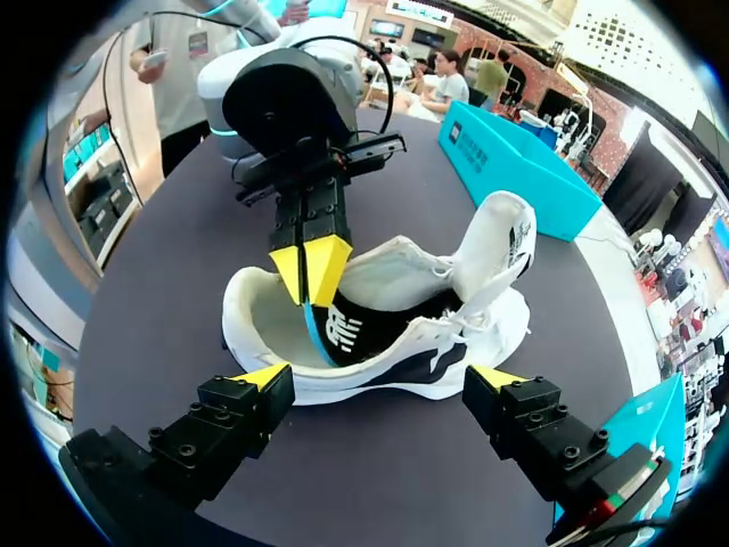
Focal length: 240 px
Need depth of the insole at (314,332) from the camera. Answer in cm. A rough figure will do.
13
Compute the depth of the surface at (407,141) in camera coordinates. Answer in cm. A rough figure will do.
54
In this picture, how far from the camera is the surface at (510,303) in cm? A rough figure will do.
22
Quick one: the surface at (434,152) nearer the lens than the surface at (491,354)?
no
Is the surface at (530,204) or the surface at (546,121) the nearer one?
surface at (530,204)
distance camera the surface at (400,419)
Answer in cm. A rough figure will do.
19
